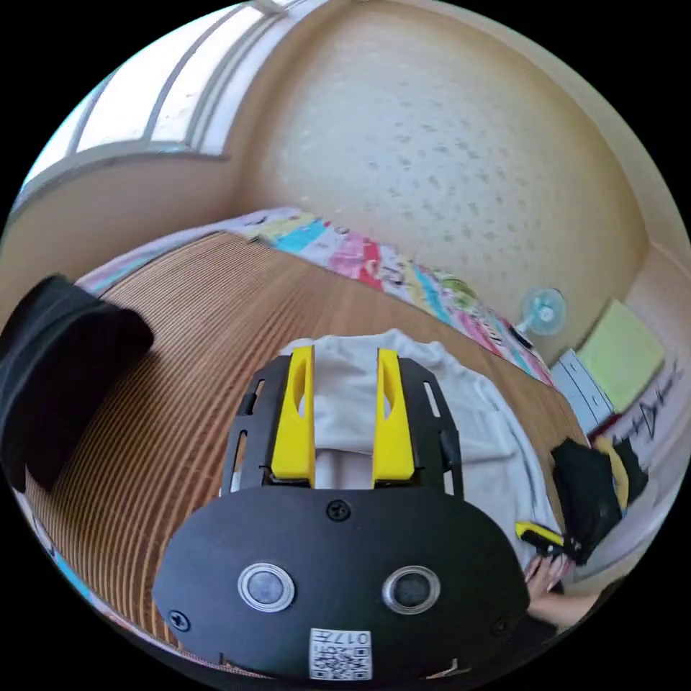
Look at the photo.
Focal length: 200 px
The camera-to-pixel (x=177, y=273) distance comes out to 41 cm.
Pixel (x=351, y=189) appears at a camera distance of 109 cm.
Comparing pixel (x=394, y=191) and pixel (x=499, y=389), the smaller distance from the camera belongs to pixel (x=499, y=389).
